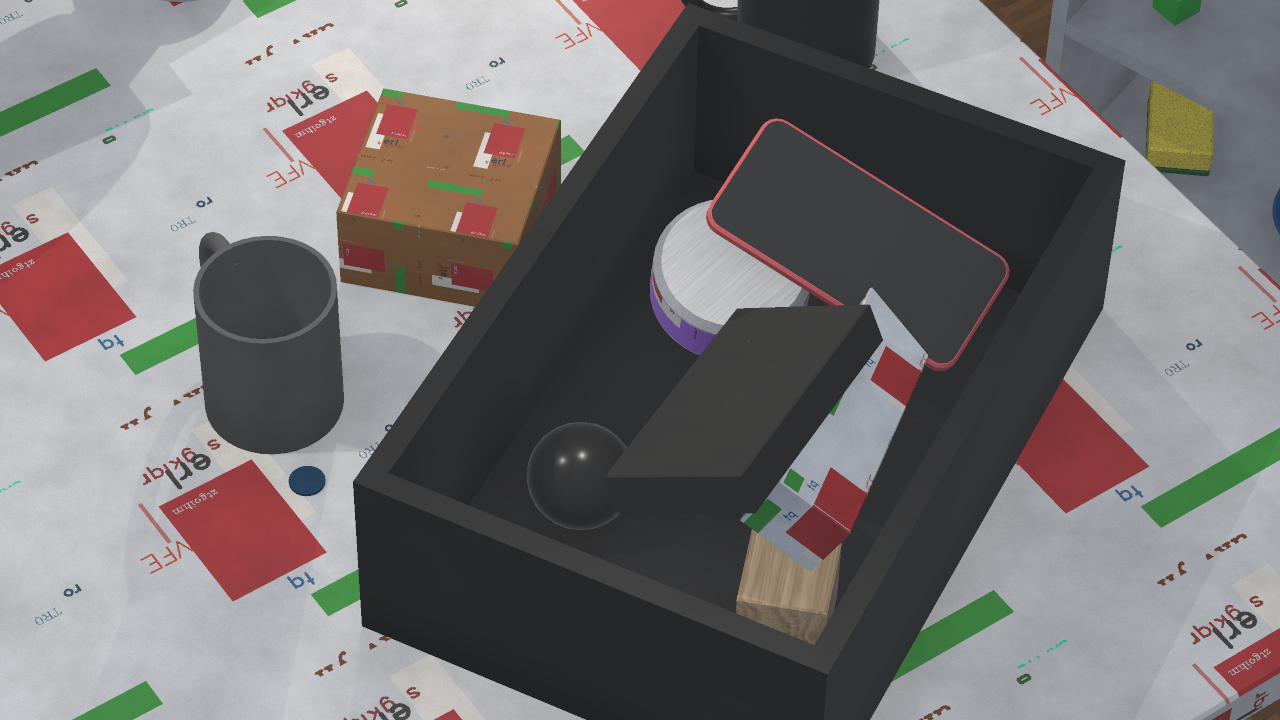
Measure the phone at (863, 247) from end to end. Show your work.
Actual size ≈ 15.3 cm
Endpoints: (735, 166), (980, 321)
Size in the image = √((980 − 735)² + (321 − 166)²) = 290 px
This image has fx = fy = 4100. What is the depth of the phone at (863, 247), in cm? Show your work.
Distance from the camera = focal length × actual size / size in the image = 4100 × 15.3 / 290 = 216.3 cm
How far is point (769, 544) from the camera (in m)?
2.107
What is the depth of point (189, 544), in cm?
216.4
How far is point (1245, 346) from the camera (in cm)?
226.4
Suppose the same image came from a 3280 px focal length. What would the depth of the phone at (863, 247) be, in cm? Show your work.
Distance from the camera = focal length × actual size / size in the image = 3280 × 15.3 / 290 = 173.0 cm
